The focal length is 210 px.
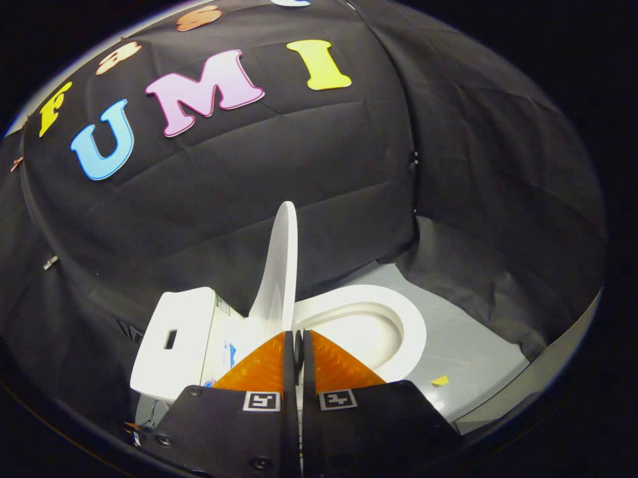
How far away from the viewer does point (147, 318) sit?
908 mm

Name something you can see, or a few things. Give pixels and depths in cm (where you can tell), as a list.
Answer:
- white tank [172,342]: 35.9 cm
- open oval seat [397,312]: 51.3 cm
- toilet lid [280,265]

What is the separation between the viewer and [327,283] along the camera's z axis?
3.907 ft

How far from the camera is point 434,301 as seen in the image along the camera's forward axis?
3.218ft

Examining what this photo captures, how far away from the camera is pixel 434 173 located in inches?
32.83

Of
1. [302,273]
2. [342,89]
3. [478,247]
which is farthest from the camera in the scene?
[302,273]

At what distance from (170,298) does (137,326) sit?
882 mm

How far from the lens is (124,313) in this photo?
31.30 inches

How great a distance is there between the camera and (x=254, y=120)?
598 mm

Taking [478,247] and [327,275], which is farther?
[327,275]

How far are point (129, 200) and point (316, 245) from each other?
33.71 inches

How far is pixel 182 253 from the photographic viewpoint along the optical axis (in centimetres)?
78.6

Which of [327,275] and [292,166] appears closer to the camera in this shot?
[292,166]

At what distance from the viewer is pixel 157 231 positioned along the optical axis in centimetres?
69.0

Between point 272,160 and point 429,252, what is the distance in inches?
38.52

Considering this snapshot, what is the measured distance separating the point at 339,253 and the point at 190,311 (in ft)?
2.49

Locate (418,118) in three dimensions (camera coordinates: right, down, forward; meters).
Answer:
(0.448, -0.593, 0.704)

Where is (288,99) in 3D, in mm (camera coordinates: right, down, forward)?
(-88, -561, 585)
